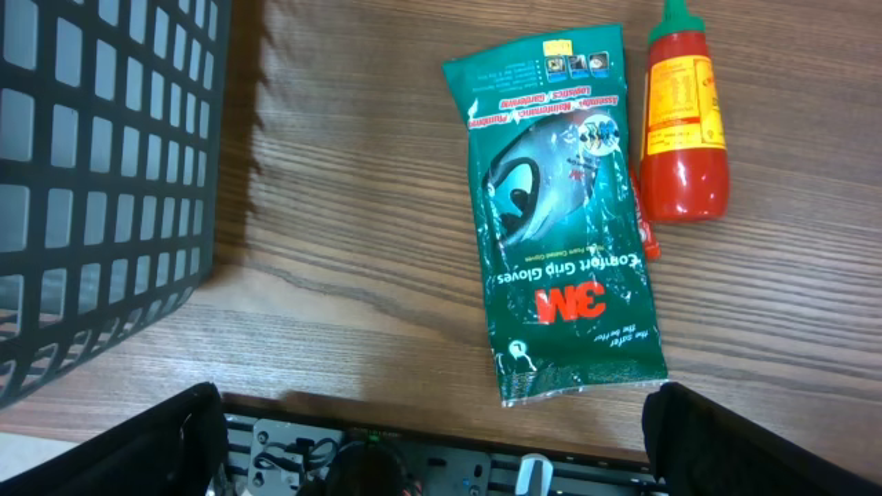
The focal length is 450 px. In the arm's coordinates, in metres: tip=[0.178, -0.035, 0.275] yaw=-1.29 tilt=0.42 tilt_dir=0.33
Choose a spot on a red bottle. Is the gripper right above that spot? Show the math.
Red bottle: at (684, 164)
Spot straight below the gripper: (447, 274)
Gap right in the picture ≈ 0.171 m
Gap up in the picture ≈ 0.088 m
Picture right, in the arm's axes = (cos(yaw), sin(yaw)) = (cos(-1.29), sin(-1.29)) = (0.277, -0.961)
Picture up, in the arm's axes = (-sin(yaw), cos(yaw)) = (0.961, 0.277)
Move = gap right · picture right + gap up · picture up = 0.171 · (0.277, -0.961) + 0.088 · (0.961, 0.277) = (0.132, -0.140) m
Target = tip + move = (0.178, -0.035) + (0.132, -0.140) = (0.310, -0.175) m
Length of the move = √(0.132² + (-0.140)²) = 0.192 m
Lined up (within 0.02 m)? 0.192 ≥ 0.02, so no
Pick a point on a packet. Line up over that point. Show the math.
Packet: at (538, 88)
Spot straight below the gripper: (447, 274)
Gap right in the picture ≈ 0.067 m
Gap up in the picture ≈ 0.147 m
Picture right, in the arm's axes = (cos(yaw), sin(yaw)) = (cos(-1.29), sin(-1.29)) = (0.277, -0.961)
Picture up, in the arm's axes = (-sin(yaw), cos(yaw)) = (0.961, 0.277)
Move = gap right · picture right + gap up · picture up = 0.067 · (0.277, -0.961) + 0.147 · (0.961, 0.277) = (0.160, -0.024) m
Target = tip + move = (0.178, -0.035) + (0.160, -0.024) = (0.338, -0.059) m
Length of the move = √(0.160² + (-0.024)²) = 0.162 m
Lined up already (within 0.02 m)? 0.162 ≥ 0.02, so no
